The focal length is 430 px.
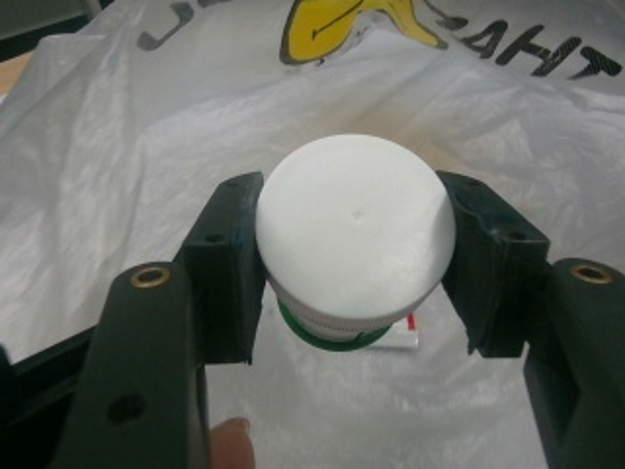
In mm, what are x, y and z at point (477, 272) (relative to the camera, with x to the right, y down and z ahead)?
(29, 7, 74)

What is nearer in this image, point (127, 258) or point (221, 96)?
point (127, 258)

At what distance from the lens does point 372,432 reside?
0.167 meters

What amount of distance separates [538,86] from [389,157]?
28.0cm

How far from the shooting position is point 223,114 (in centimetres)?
29.2

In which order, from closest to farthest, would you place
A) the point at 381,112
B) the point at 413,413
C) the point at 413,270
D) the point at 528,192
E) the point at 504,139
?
the point at 413,270, the point at 413,413, the point at 528,192, the point at 504,139, the point at 381,112

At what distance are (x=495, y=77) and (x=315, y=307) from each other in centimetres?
31.1

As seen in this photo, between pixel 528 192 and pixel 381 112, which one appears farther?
pixel 381 112

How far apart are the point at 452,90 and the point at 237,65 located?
16.0 centimetres

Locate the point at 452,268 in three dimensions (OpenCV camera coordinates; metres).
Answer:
(0.028, 0.007, 0.085)

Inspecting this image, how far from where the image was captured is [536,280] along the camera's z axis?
0.218 ft

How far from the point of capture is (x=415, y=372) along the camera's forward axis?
0.181 metres

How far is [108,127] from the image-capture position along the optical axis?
0.266 meters

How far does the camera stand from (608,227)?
0.223 m

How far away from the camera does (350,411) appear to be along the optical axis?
0.172 m

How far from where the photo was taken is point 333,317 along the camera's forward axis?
0.237 feet

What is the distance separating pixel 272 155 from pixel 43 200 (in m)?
0.137

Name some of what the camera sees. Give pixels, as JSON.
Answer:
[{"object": "green band", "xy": [334, 346]}]
